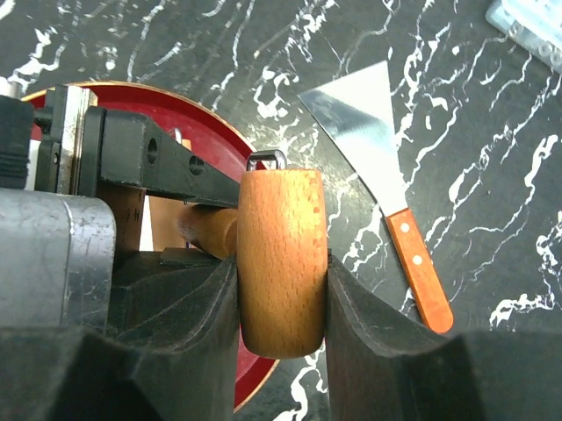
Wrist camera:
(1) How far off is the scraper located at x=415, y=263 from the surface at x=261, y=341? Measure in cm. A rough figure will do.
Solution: That's roughly 24 cm.
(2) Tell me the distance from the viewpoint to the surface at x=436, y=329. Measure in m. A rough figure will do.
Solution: About 0.33 m from the camera.
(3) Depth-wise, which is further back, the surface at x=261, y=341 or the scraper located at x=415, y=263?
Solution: The scraper located at x=415, y=263 is farther.
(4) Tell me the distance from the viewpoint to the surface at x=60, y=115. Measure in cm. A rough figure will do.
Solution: The surface at x=60, y=115 sits about 12 cm away.
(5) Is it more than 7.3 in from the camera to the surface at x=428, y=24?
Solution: Yes.
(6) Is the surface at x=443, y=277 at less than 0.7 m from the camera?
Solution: Yes.
